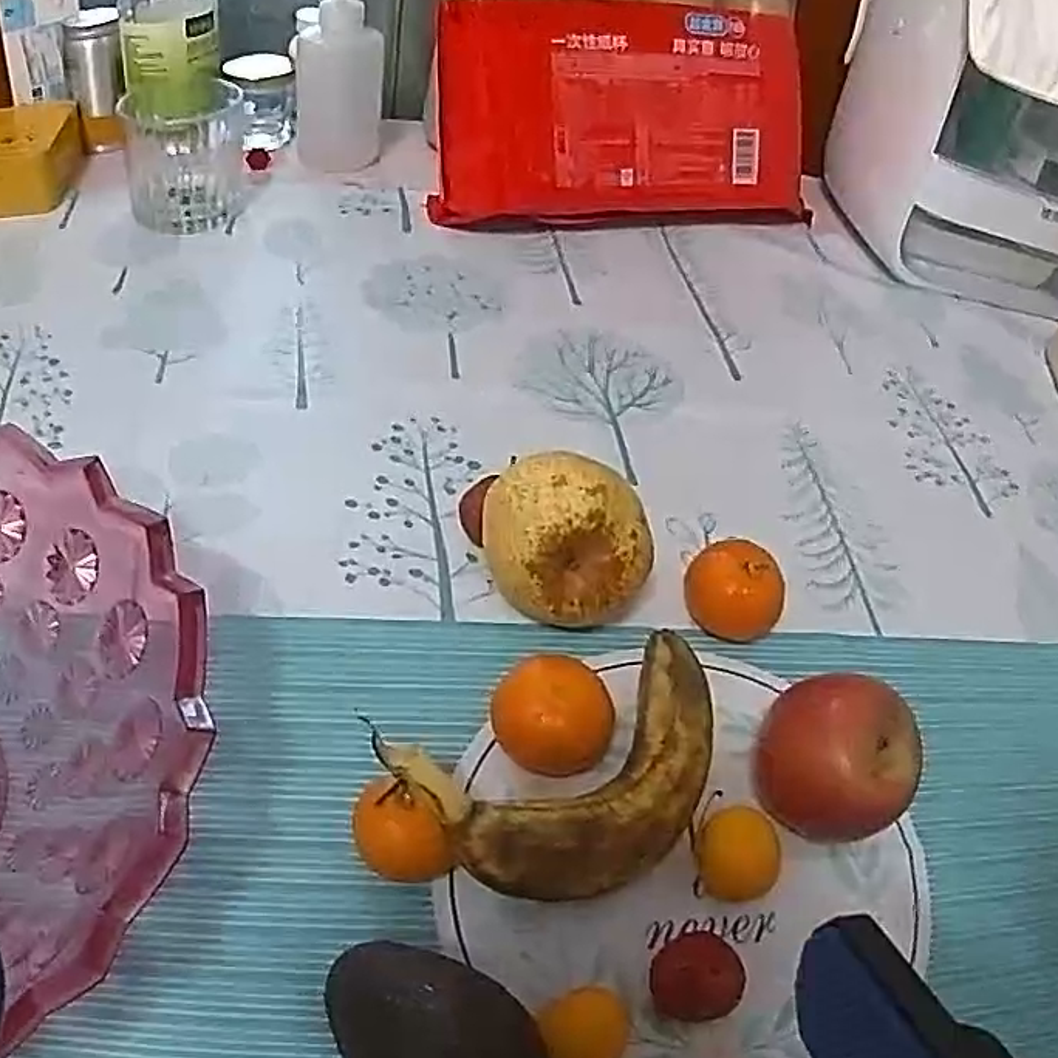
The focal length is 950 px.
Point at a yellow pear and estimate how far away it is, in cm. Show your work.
Location: (569, 537)
Opposite edges: (566, 450), (566, 627)
Span in the image = 627 - 450 = 177 px
Real span ≈ 6.9 cm
Depth = focal length · real span / span in the image = 950 · 6.9 / 177 = 37.0 cm
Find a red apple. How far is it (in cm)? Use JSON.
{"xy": [837, 755], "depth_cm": 31.5}
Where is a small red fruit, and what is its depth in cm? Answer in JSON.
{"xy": [695, 973], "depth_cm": 29.3}
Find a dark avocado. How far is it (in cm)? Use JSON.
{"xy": [432, 1044], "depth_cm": 25.5}
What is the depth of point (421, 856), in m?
0.314
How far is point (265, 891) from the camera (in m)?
0.328
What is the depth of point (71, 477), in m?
0.344
